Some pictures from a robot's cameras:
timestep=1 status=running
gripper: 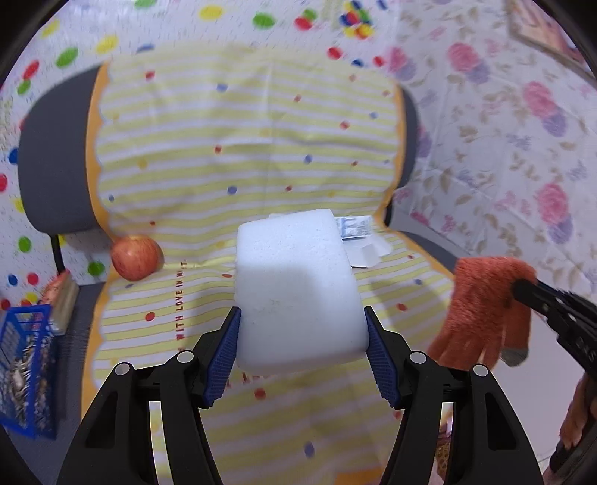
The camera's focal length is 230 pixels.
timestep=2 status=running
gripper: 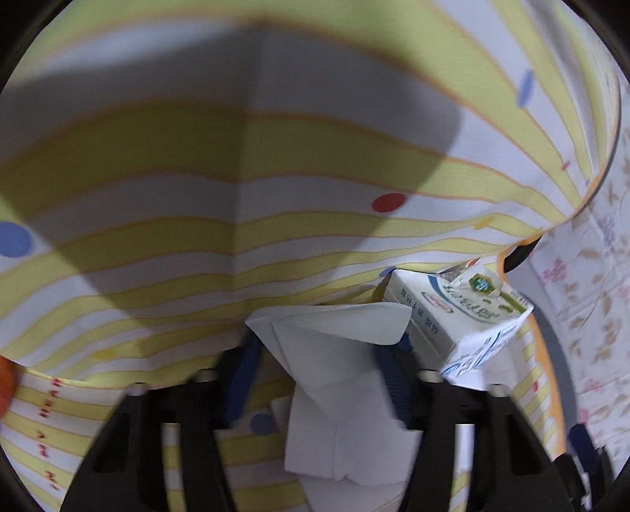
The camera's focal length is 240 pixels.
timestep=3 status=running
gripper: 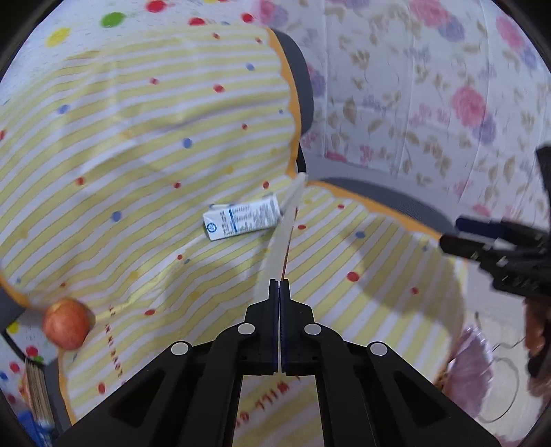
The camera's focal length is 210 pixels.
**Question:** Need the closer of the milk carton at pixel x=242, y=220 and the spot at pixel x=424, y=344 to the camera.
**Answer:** the spot at pixel x=424, y=344

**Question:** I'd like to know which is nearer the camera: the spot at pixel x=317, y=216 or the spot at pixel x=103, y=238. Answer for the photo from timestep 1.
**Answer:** the spot at pixel x=317, y=216

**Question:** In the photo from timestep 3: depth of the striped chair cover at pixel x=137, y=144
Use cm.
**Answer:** 19.6 cm

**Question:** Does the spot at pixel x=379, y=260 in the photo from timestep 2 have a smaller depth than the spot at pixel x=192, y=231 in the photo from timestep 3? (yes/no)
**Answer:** yes

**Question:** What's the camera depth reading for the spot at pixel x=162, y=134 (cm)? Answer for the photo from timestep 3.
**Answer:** 21.7 cm

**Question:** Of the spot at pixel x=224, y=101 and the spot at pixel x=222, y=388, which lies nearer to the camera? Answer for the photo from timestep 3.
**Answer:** the spot at pixel x=222, y=388

